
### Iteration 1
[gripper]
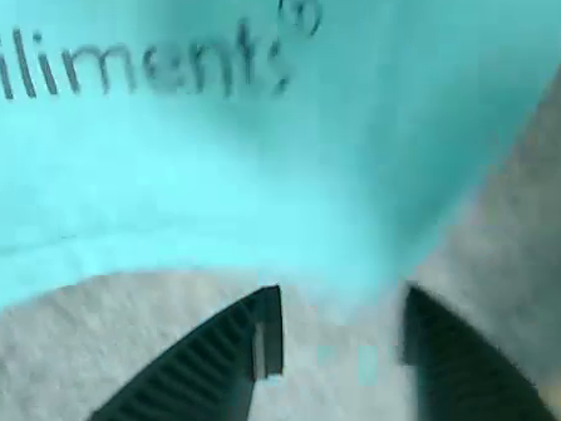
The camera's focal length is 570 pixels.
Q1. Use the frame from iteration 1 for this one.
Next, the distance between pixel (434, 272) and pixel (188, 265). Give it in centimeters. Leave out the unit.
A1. 8.7


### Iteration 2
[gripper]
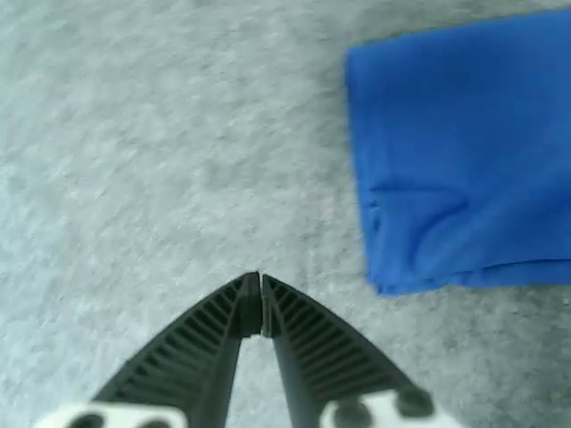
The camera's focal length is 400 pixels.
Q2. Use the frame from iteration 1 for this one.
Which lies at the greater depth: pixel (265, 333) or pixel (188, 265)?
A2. pixel (188, 265)

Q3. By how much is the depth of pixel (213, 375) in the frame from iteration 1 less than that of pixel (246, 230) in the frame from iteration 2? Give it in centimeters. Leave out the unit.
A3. 14.5

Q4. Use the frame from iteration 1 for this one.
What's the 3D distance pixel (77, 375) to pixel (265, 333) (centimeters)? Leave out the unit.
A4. 13.2

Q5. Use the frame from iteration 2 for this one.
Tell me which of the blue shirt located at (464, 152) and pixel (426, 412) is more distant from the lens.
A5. blue shirt located at (464, 152)

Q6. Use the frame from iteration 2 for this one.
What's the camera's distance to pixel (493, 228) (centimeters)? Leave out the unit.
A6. 21.7

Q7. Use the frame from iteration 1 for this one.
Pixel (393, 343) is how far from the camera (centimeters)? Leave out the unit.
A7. 20.7

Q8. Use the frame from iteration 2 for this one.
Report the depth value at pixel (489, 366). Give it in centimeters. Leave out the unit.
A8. 24.4

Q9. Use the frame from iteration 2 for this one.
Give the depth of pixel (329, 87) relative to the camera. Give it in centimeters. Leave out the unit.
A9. 23.3

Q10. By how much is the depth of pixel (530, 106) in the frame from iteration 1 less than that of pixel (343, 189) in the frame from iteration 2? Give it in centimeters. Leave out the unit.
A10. 7.0

